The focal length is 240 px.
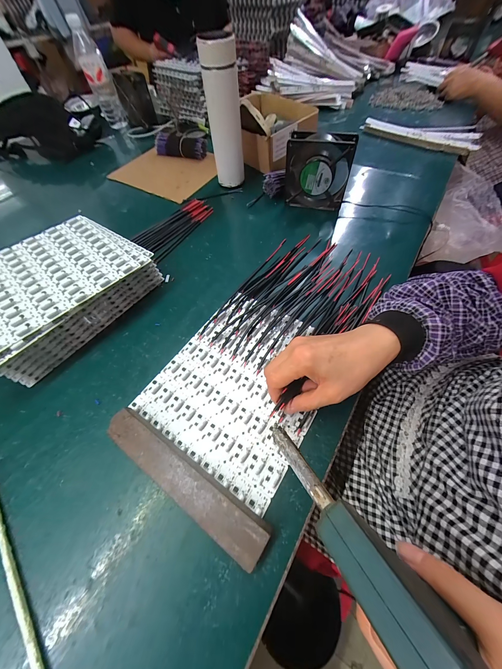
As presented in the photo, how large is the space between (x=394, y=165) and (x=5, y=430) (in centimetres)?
88.7

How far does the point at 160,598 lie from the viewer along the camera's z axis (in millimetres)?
205

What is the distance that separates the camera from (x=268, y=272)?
1.338ft

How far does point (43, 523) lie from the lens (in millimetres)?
236

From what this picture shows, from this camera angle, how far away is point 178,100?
0.748m

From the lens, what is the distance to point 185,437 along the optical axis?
0.272 meters

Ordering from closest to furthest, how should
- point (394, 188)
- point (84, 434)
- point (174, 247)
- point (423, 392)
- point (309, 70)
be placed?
point (84, 434)
point (423, 392)
point (174, 247)
point (394, 188)
point (309, 70)

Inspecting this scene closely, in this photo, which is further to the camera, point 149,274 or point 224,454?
point 149,274

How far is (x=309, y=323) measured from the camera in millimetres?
345

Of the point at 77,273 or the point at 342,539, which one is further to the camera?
the point at 77,273

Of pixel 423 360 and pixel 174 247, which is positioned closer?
pixel 423 360

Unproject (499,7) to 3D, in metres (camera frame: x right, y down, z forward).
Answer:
(1.313, -1.728, 1.245)

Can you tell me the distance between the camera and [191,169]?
0.591 m

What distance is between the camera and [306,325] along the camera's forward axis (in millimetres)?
344

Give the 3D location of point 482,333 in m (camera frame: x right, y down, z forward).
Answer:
(0.252, -0.001, 0.256)

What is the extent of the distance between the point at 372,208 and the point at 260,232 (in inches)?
9.08

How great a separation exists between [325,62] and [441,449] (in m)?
1.211

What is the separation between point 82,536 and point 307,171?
0.612 m

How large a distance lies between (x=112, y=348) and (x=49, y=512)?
0.194m

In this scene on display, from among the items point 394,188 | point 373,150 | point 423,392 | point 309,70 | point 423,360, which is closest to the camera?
point 423,360

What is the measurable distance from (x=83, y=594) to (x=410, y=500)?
33.9 centimetres

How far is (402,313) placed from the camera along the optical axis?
25.9 cm

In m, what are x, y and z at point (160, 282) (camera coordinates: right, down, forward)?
(-0.157, -0.091, 0.412)
